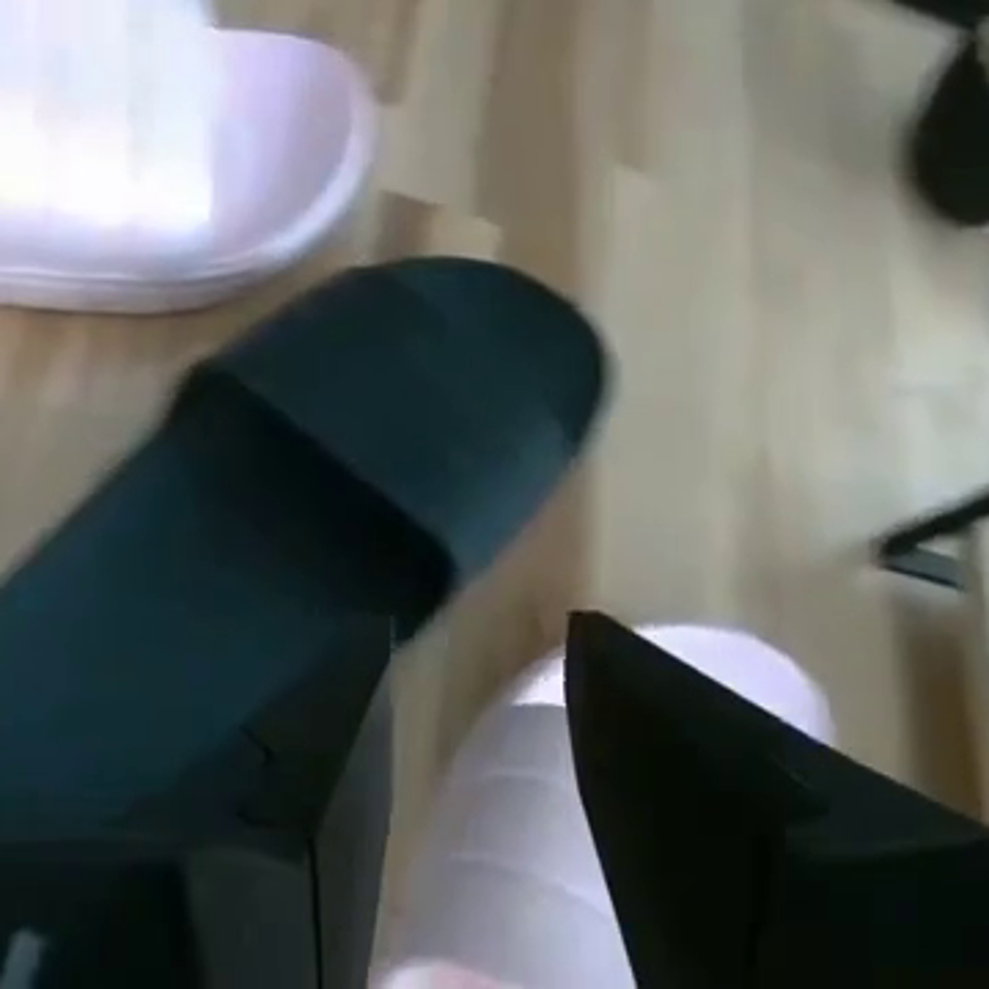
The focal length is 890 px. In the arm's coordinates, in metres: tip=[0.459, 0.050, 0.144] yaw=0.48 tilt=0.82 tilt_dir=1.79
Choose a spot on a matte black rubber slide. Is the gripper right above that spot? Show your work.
Matte black rubber slide: pixel (364, 449)
Spot straight below the gripper: (300, 779)
Error right in the picture ≈ 0.000 m
Error up in the picture ≈ 0.068 m
Picture right, in the arm's axes = (cos(yaw), sin(yaw)) = (cos(0.48), sin(0.48)) = (0.887, 0.462)
Picture up, in the arm's axes = (-sin(yaw), cos(yaw)) = (-0.462, 0.887)
Move = error right × picture right + error up × picture up = 0.000 × (0.887, 0.462) + 0.068 × (-0.462, 0.887) = (-0.031, 0.060) m
Goal = tip + move = (0.459, 0.050) + (-0.031, 0.060) = (0.428, 0.110) m
Length of the move = √((-0.031)² + 0.060²) = 0.068 m
Lined up (within 0.02 m)? 0.068 ≥ 0.02, so no
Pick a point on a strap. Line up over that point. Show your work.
Strap: pixel (81, 78)
Spot straight below the gripper: (300, 779)
Error right in the picture ≈ -0.077 m
Error up in the picture ≈ 0.168 m
Picture right, in the arm's axes = (cos(yaw), sin(yaw)) = (cos(0.48), sin(0.48)) = (0.887, 0.462)
Picture up, in the arm's axes = (-sin(yaw), cos(yaw)) = (-0.462, 0.887)
Move = error right × picture right + error up × picture up = -0.077 × (0.887, 0.462) + 0.168 × (-0.462, 0.887) = (-0.146, 0.113) m
Goal = tip + move = (0.459, 0.050) + (-0.146, 0.113) = (0.313, 0.163) m
Length of the move = √((-0.146)² + 0.113²) = 0.185 m
Lined up already (within 0.02 m)? 0.185 ≥ 0.02, so no
